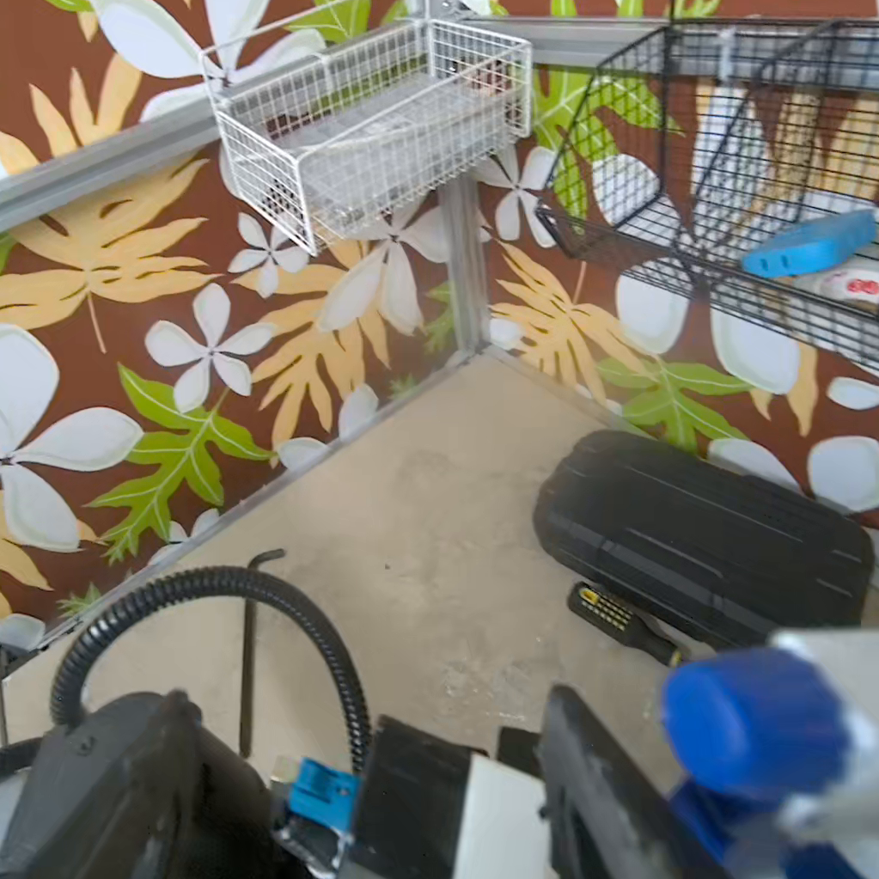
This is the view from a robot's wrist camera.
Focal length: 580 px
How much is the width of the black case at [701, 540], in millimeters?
About 143 mm.
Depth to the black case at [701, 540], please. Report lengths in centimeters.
48.8 cm.
